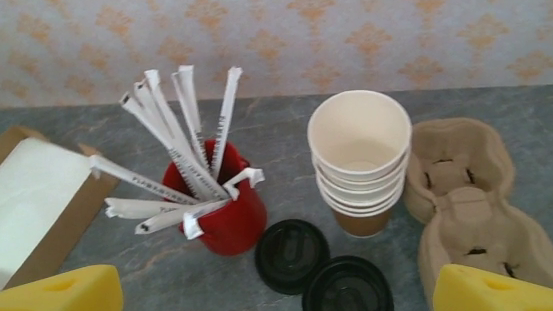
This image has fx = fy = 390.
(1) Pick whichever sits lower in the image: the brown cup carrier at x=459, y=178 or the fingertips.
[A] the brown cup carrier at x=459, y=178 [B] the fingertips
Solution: B
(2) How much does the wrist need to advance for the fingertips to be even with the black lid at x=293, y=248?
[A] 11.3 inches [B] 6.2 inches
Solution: A
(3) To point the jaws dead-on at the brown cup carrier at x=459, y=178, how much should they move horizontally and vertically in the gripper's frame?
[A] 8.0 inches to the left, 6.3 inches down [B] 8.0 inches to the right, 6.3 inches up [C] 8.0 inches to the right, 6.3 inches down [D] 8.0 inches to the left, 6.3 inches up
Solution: C
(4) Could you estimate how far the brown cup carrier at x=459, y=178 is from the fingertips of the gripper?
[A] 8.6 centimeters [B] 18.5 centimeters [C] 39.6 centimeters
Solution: C
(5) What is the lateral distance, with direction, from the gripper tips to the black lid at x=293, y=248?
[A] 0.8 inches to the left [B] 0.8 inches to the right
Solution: B
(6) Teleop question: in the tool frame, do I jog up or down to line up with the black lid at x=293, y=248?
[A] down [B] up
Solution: A
